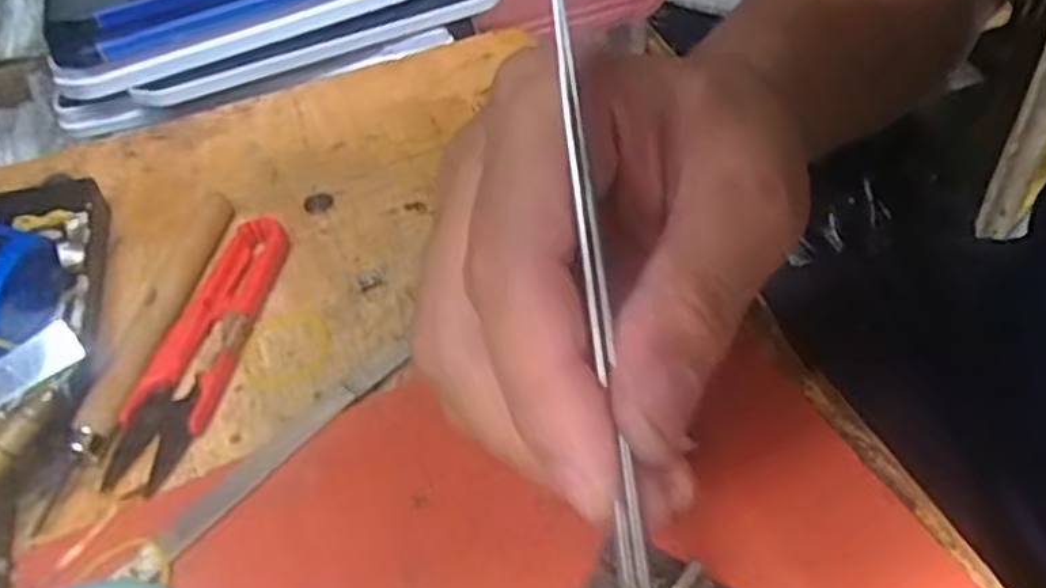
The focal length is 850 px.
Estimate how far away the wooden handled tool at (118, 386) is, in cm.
26.5
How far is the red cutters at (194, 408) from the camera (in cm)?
26.4
